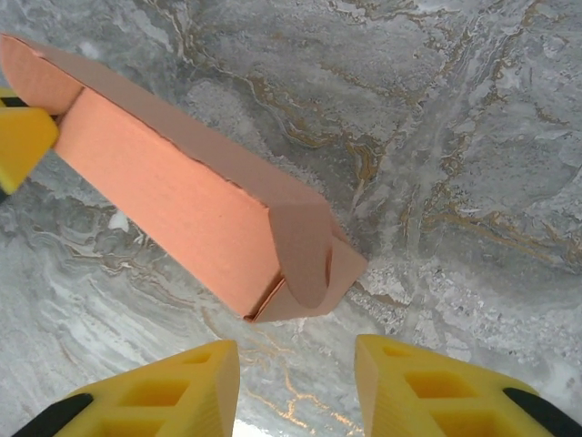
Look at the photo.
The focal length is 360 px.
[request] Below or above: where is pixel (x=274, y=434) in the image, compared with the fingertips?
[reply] Below.
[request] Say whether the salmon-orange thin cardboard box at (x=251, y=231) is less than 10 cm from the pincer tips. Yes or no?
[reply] Yes.
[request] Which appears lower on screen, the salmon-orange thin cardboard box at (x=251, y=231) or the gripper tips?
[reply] The gripper tips.
